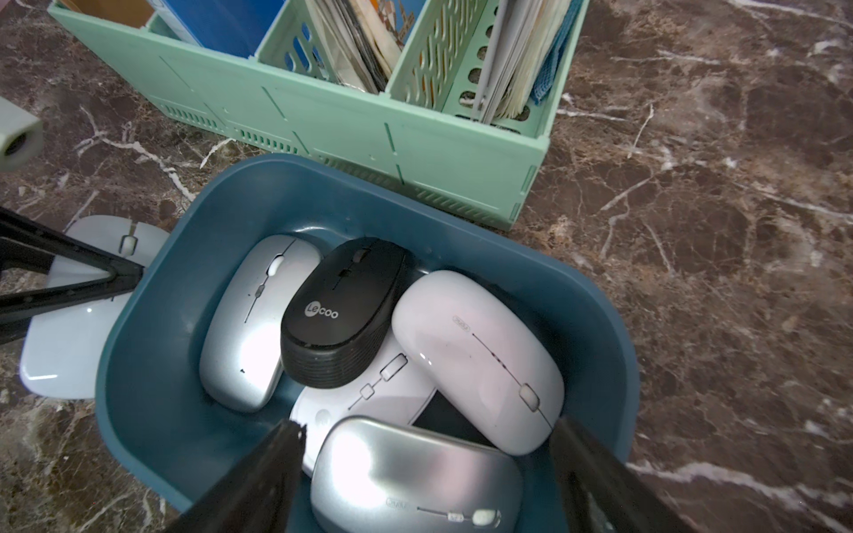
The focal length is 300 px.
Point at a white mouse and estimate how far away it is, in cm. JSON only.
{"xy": [490, 365], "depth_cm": 15.9}
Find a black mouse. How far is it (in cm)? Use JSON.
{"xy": [336, 320], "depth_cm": 16.0}
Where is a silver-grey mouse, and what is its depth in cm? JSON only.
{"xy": [410, 480], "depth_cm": 14.6}
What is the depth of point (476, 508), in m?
0.15
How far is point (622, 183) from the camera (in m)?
0.22
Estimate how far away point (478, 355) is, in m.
0.16
